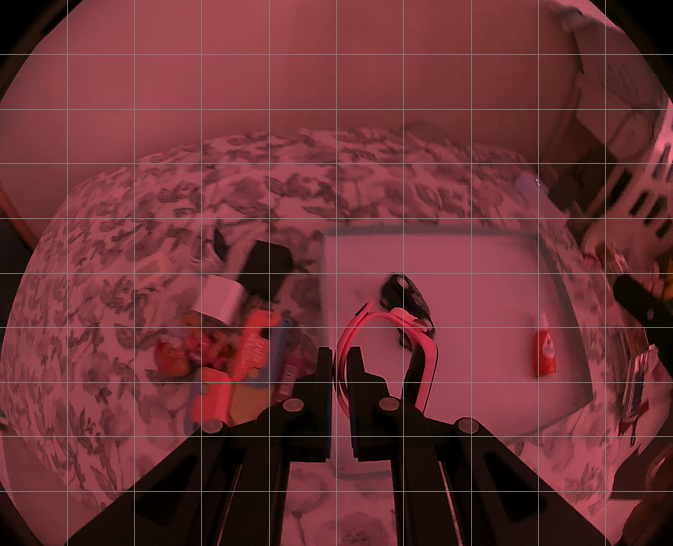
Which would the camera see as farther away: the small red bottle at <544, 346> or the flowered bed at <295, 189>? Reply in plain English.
The flowered bed, it's more distant.
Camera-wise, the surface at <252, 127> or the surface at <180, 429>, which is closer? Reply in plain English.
The surface at <180, 429> is closer.
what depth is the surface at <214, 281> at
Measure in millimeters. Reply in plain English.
The depth is 239 mm.
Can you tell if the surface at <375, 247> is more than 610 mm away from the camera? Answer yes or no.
no
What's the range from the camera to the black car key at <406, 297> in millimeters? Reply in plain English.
Roughly 221 mm.
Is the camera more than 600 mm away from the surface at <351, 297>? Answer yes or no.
no
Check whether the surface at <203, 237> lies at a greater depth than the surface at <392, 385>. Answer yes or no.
yes
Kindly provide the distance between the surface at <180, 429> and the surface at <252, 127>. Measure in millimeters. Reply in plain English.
Roughly 534 mm in a straight line.
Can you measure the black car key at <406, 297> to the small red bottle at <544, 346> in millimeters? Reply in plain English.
167 mm or so.
